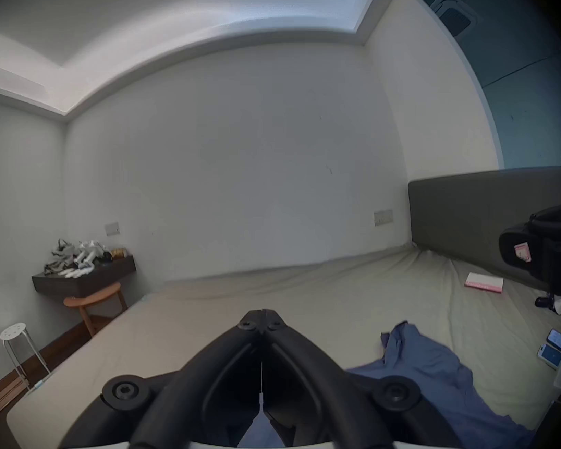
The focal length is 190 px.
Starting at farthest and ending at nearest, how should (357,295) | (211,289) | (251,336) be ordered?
(211,289) → (357,295) → (251,336)

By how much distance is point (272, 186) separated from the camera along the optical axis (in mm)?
1300

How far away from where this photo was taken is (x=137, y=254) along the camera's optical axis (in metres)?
1.278

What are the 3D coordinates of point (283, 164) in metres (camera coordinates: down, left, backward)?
(-0.413, -0.028, -1.291)

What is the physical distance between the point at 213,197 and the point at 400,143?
1.524m

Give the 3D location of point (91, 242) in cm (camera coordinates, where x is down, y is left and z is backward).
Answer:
(12.9, 133.2, -93.6)

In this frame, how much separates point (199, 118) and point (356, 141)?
46.27 inches

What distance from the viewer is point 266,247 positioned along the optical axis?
4.374ft

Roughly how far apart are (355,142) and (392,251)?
33.34 inches

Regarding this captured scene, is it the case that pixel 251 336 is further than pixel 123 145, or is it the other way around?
pixel 123 145

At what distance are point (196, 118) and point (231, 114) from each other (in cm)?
27.1

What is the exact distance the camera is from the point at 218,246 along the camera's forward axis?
131.3 centimetres

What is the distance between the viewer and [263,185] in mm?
1295

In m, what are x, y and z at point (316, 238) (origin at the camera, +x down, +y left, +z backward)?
(0.094, -0.250, -1.349)

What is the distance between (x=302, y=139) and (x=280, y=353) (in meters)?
1.384

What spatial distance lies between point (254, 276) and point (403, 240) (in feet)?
3.948

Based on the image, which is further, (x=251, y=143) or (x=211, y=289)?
(x=251, y=143)

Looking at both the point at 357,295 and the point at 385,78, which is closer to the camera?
the point at 357,295

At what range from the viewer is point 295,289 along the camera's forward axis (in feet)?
3.283

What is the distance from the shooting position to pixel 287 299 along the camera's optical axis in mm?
906

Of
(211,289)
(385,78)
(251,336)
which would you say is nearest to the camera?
(251,336)

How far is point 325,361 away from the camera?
0.203 feet

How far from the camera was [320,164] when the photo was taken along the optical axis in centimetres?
130.7
